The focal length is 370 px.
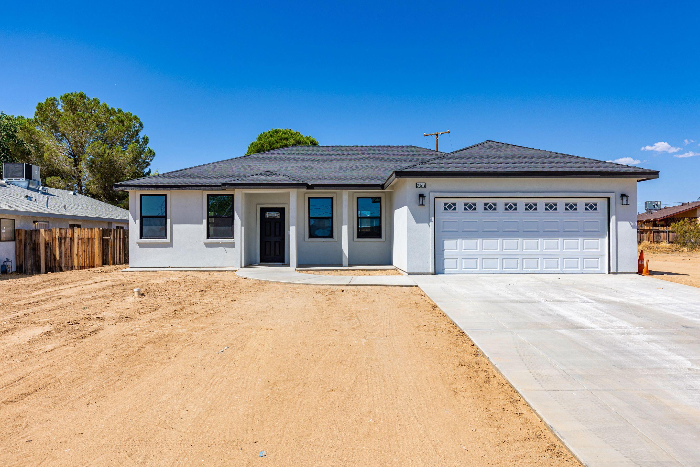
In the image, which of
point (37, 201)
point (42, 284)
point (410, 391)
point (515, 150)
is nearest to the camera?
point (410, 391)

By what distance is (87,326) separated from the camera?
19.5 feet

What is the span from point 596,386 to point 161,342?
5.30 metres

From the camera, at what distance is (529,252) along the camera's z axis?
11453 mm

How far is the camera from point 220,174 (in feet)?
48.6

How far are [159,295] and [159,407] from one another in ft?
19.6

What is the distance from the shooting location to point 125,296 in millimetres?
8477

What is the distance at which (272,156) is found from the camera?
57.5 ft

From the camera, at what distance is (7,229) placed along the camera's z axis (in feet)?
44.8

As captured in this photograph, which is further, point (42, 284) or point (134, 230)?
point (134, 230)

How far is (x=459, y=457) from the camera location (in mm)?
2615

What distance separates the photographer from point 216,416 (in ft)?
10.5

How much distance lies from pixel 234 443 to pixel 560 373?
3.30 m

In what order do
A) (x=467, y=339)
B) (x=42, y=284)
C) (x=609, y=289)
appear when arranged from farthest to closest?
1. (x=42, y=284)
2. (x=609, y=289)
3. (x=467, y=339)

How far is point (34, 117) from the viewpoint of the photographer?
2598cm

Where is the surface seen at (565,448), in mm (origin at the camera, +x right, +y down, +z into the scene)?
(1548, 1546, 2641)

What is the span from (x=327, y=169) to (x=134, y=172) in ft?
59.7

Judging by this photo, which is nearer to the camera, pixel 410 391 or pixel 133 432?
pixel 133 432

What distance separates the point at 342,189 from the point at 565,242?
7.57 meters

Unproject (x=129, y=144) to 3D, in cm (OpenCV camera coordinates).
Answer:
(-1628, -656, 2719)

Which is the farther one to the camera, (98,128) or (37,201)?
(98,128)

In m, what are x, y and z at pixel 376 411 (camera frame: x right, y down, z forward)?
(0.24, 1.59, 3.29)

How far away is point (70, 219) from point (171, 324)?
15.2m
